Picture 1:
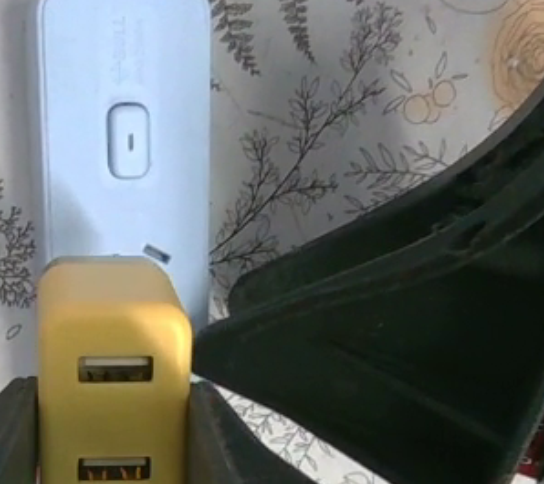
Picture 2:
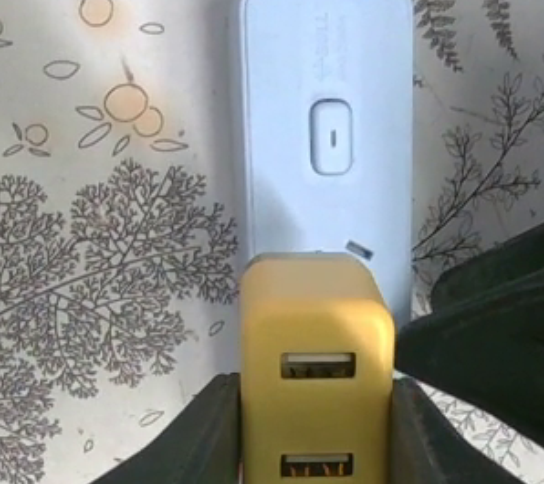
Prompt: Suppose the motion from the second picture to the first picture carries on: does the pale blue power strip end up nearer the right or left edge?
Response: left

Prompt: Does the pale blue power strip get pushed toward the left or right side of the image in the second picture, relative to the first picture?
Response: right

